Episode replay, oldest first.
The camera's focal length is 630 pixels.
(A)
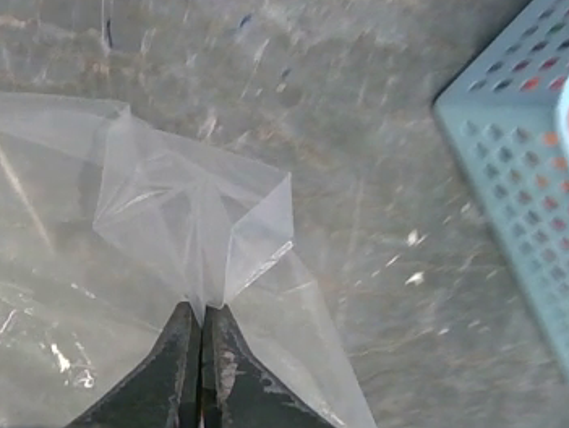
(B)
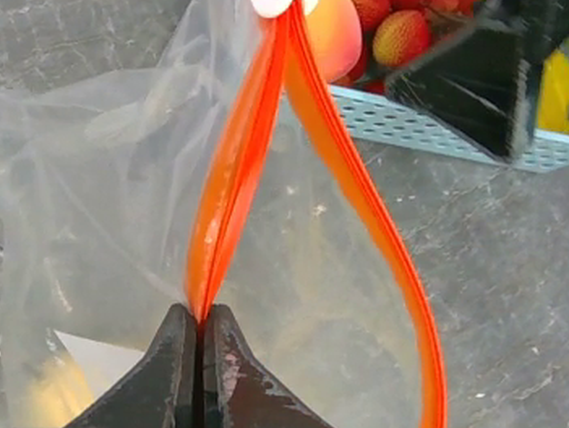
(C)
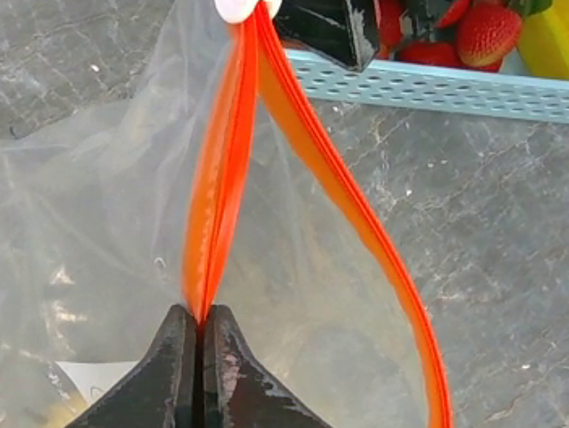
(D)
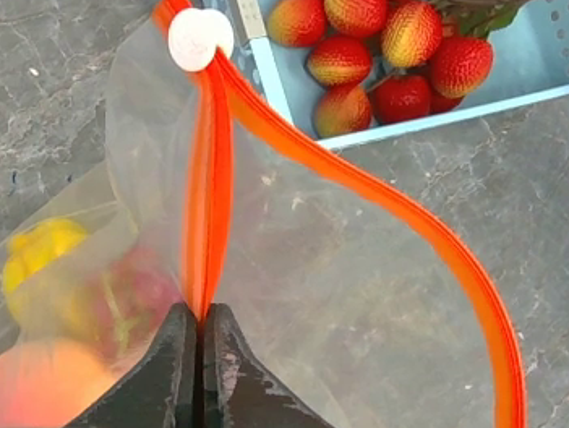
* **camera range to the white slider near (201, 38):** 6.1 inches
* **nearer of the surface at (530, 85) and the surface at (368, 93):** the surface at (368, 93)
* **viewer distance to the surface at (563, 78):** 20.2 inches
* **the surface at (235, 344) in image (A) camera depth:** 4.5 inches
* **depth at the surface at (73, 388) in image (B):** 15.1 inches
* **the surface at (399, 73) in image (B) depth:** 12.5 inches
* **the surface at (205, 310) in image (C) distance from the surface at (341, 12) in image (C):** 9.1 inches
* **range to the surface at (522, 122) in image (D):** 20.1 inches
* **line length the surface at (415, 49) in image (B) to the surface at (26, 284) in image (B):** 11.8 inches
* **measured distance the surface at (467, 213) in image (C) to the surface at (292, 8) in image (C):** 8.0 inches
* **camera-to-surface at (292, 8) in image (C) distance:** 13.6 inches
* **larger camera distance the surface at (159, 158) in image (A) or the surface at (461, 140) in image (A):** the surface at (461, 140) in image (A)
